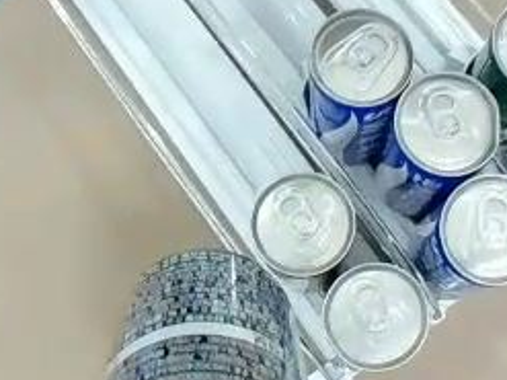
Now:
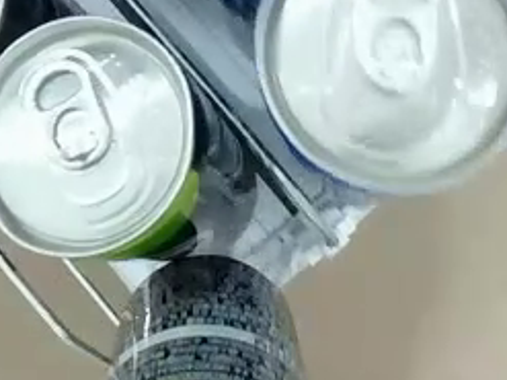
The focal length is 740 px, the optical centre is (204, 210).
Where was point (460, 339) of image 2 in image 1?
out of view
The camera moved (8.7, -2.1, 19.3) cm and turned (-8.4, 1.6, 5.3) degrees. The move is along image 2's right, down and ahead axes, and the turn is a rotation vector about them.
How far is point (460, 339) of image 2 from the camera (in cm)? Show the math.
Same point in image 1: out of view, so can't triangulate
Depth by eye ≈ 26.7 cm
